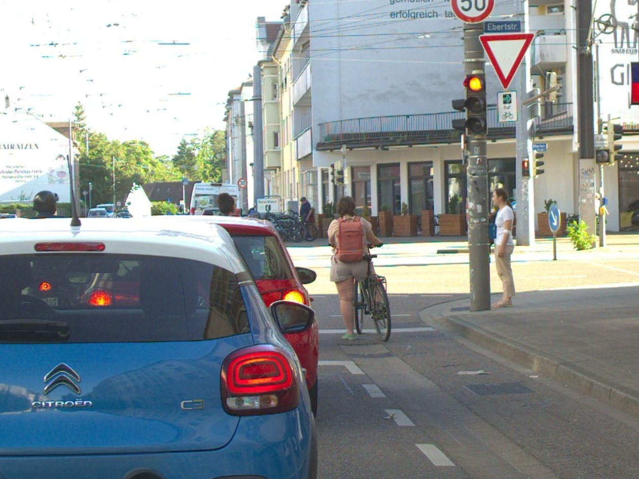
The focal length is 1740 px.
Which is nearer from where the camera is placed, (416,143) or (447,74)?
(416,143)

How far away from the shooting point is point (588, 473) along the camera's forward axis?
1009 cm

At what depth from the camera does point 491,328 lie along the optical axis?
20.0 m

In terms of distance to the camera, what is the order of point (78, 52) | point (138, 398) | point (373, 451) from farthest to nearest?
point (78, 52) → point (373, 451) → point (138, 398)

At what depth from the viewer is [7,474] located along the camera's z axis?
5.52 meters

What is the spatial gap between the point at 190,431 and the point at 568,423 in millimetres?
6933

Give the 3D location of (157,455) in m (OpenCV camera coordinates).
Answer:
(-0.52, 0.69, 5.57)

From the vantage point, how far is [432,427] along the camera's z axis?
12528 millimetres

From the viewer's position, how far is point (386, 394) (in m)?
14.6

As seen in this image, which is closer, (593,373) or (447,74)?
(593,373)

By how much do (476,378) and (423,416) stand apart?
110 inches

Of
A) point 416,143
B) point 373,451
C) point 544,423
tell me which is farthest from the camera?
point 416,143

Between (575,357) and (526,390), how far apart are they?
4.67 ft

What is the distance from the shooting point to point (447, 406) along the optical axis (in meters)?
13.8

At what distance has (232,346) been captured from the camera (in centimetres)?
580

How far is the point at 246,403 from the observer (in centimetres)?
576

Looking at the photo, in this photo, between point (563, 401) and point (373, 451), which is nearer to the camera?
point (373, 451)

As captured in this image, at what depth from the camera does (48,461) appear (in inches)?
218

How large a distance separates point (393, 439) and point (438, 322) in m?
11.1

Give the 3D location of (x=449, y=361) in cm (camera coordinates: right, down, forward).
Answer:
(131, 121, 1753)

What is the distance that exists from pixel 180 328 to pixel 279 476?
62cm

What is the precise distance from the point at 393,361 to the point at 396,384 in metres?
2.35

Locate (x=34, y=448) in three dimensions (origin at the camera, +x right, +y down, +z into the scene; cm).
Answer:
(-91, 66, 555)
